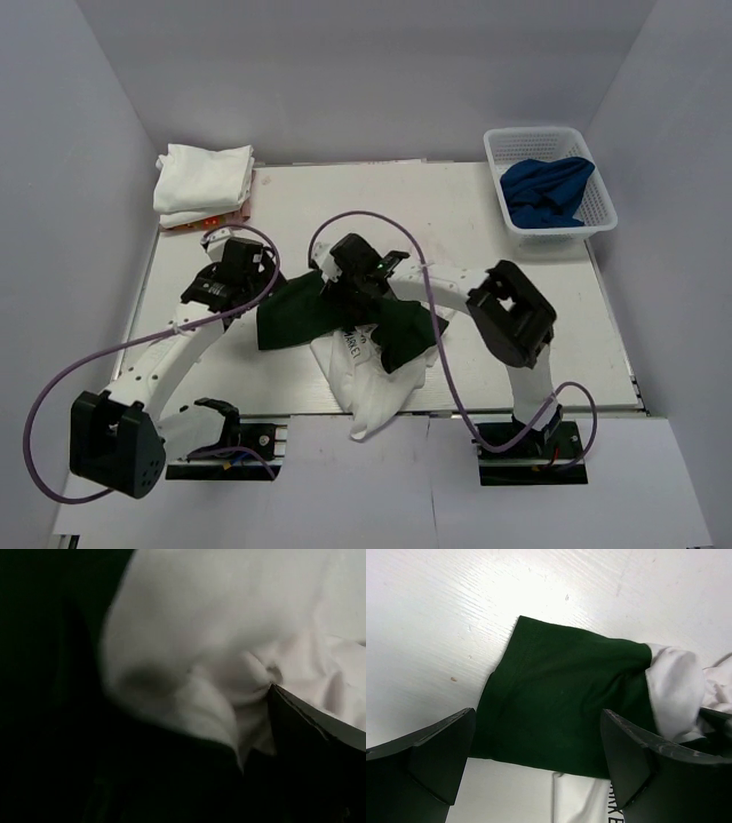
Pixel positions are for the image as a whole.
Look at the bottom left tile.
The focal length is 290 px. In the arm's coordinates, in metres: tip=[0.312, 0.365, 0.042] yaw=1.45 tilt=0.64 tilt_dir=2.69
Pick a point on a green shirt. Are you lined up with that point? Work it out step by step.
Green shirt: at (26, 625)
Going straight down, the gripper lands at: (190, 691)
Offset right in the image: about -0.074 m
Offset up in the image: about 0.036 m
Image right, in the arm's axes = (cos(yaw), sin(yaw)) = (cos(1.45), sin(1.45)) = (0.121, 0.993)
Image up, in the arm's axes = (-sin(yaw), cos(yaw)) = (-0.993, 0.121)
Move = offset right * image right + offset up * image up = -0.074 * (0.121, 0.993) + 0.036 * (-0.993, 0.121) = (-0.045, -0.069) m
Target = tip + move = (0.312, 0.365) + (-0.045, -0.069) = (0.267, 0.296) m
Distance to move = sqrt((-0.045)^2 + (-0.069)^2) = 0.082 m
Lined up (within 0.02 m)? 0.082 >= 0.02, so no
